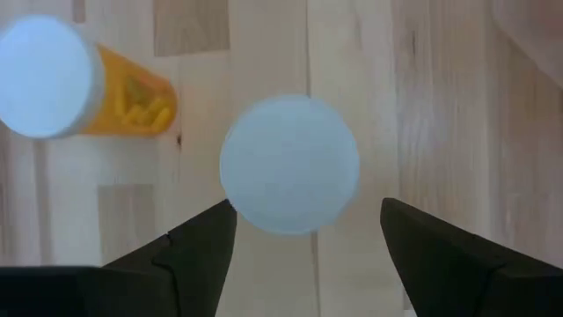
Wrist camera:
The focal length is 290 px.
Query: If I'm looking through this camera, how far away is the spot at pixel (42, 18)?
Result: 4.0in from the camera.
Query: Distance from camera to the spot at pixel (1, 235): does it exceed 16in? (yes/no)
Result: No
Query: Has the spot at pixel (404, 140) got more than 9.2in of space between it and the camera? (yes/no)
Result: No
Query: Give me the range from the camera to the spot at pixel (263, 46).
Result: Approximately 6.2in.
